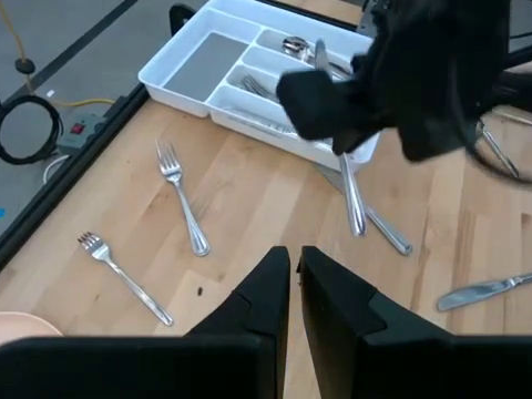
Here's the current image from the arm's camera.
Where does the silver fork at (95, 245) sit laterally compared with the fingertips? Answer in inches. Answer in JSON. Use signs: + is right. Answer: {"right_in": -9.0}
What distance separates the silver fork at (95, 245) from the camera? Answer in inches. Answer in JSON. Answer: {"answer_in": 18.2}
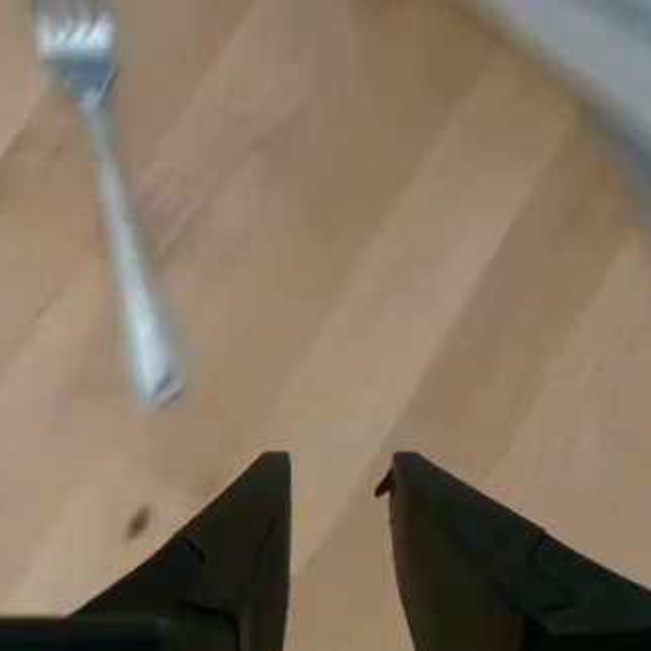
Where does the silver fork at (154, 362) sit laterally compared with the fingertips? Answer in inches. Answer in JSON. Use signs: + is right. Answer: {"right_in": -2.5}
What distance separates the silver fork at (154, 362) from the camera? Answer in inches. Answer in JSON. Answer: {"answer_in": 10.1}
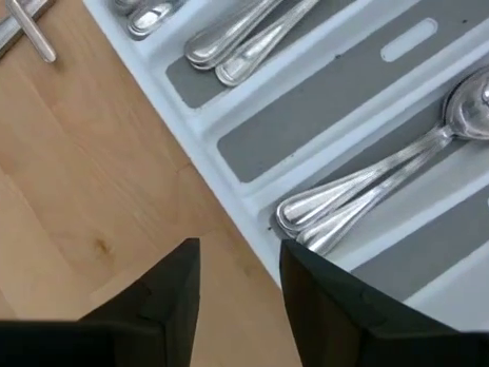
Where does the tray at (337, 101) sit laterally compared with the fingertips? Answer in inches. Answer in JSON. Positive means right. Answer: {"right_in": 2.9}
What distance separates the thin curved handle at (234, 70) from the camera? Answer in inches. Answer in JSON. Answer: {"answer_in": 8.6}
